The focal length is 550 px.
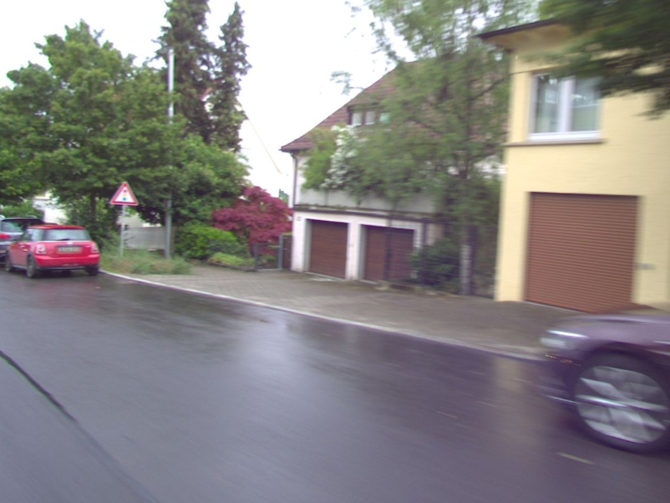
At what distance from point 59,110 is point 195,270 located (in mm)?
6824

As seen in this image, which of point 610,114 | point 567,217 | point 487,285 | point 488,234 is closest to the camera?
point 610,114

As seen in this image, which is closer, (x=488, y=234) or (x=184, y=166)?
(x=488, y=234)

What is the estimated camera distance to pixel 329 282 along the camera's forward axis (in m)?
17.5

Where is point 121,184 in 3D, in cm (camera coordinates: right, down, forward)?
(-711, -224, 1960)

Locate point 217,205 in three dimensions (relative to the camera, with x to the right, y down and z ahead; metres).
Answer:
(-4.94, -1.92, 24.23)

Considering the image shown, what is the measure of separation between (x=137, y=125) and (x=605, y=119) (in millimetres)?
16147

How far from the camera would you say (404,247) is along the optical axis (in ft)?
55.8

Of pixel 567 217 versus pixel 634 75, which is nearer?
pixel 634 75

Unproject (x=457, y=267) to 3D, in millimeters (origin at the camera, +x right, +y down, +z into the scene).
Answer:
(3352, 437, 14922)

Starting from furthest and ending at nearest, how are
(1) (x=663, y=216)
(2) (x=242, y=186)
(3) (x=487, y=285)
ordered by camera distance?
1. (2) (x=242, y=186)
2. (3) (x=487, y=285)
3. (1) (x=663, y=216)

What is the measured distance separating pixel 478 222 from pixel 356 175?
4.95m

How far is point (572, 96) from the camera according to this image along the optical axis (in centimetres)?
1065

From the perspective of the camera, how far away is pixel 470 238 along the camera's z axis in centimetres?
1375

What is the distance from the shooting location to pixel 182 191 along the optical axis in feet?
75.1

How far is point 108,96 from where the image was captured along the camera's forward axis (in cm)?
1922

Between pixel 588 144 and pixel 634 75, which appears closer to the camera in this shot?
pixel 634 75

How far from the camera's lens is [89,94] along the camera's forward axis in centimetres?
1964

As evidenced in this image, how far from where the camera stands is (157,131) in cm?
2051

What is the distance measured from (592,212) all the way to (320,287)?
7716 mm

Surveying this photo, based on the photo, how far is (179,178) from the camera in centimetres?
2305

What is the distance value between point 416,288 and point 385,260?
3899mm

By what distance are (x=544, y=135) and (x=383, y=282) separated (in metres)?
5.68
